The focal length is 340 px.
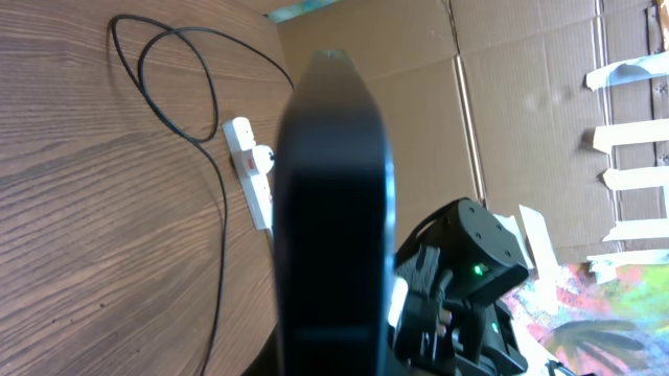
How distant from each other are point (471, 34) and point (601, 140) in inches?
15.83

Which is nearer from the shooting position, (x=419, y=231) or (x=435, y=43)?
(x=419, y=231)

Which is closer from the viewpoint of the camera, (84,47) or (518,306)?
(84,47)

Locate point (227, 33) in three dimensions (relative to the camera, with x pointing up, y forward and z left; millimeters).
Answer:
(309, 674, 216)

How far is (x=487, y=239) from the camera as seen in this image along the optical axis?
0.231 m

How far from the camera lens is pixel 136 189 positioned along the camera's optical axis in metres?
0.398

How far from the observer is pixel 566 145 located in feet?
2.727

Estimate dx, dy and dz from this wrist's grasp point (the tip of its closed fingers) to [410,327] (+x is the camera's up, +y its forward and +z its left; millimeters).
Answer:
(-38, 79, -39)

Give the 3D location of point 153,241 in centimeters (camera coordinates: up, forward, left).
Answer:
(-6.4, 40.5, 21.9)

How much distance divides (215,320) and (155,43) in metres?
0.401

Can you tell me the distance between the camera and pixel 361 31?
0.888 metres

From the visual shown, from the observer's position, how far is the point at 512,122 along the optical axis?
849 mm

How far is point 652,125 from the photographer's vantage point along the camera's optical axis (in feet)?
2.542

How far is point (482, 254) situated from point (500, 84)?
74.9 cm

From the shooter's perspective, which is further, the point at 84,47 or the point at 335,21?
the point at 335,21

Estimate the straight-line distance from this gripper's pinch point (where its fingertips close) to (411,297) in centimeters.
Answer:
7.9

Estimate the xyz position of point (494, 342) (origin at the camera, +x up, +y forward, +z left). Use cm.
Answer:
(-12.1, 26.7, -12.6)

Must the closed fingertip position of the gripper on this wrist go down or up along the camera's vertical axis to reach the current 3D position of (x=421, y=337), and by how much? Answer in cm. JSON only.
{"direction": "down", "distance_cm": 4.6}

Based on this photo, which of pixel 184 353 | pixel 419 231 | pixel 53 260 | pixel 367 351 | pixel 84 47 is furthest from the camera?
pixel 184 353

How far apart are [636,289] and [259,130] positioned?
1038 mm

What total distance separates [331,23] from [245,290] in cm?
71.3

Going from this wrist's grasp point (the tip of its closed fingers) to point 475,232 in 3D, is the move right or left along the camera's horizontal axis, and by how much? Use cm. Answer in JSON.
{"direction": "right", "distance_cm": 9.5}

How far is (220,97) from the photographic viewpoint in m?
0.604

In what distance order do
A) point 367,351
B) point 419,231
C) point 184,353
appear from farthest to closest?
point 184,353 > point 419,231 > point 367,351

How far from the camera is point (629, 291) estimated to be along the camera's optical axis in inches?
34.87

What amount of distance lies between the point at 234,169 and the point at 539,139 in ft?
2.413

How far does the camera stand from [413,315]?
0.169 meters
